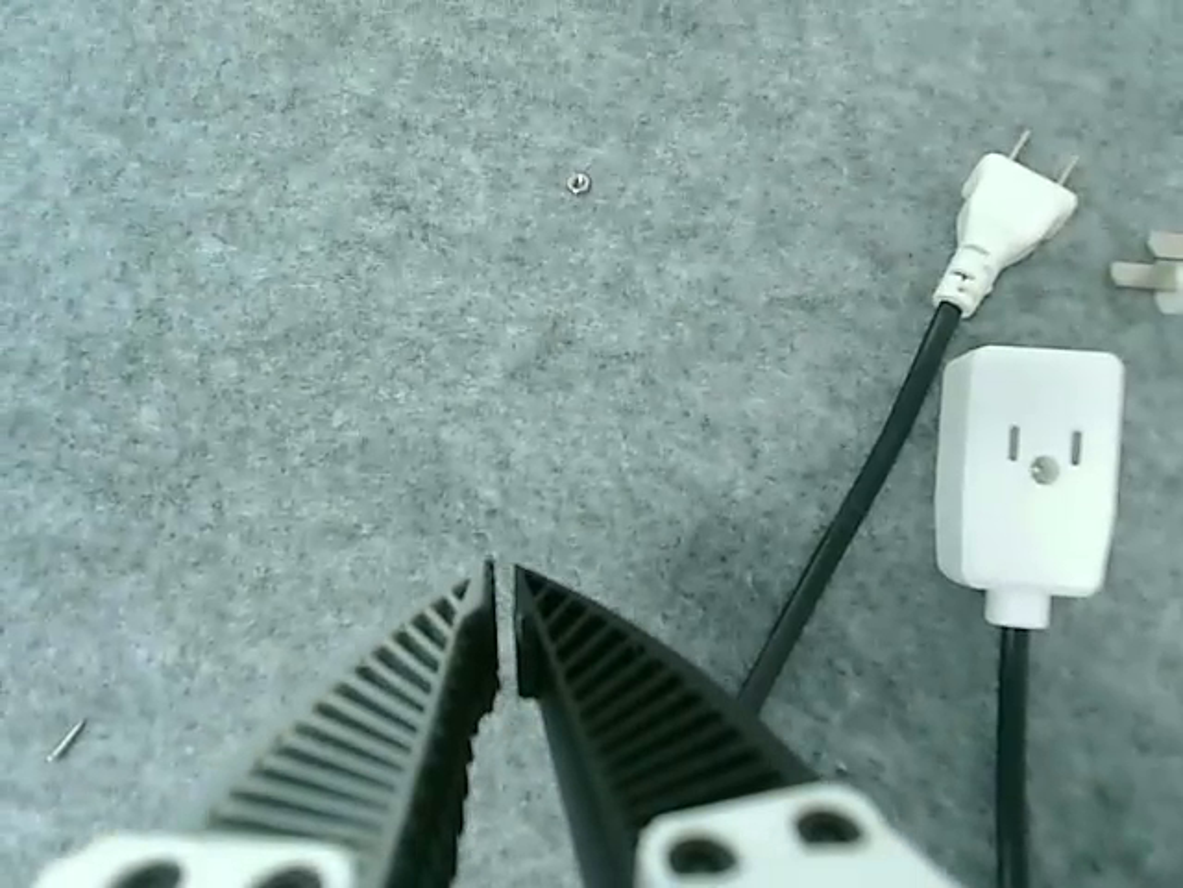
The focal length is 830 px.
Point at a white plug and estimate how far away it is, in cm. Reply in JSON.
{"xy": [1008, 206], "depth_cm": 19.0}
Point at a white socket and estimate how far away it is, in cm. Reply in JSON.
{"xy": [1030, 465], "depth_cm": 16.6}
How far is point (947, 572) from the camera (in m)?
0.175
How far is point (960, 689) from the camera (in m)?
0.178
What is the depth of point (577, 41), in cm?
22.0
